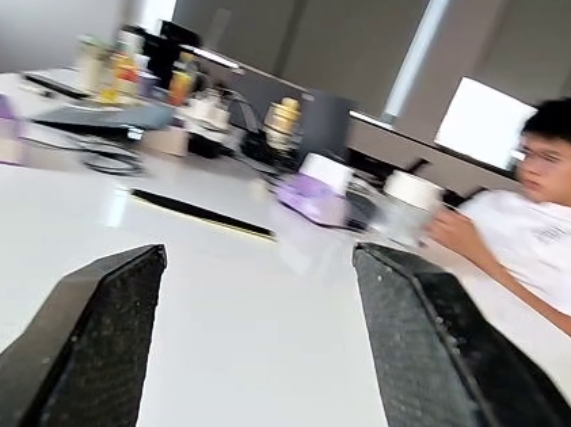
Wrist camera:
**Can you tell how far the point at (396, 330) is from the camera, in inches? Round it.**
3 inches

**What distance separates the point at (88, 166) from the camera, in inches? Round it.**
23 inches

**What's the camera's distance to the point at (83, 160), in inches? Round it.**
24 inches

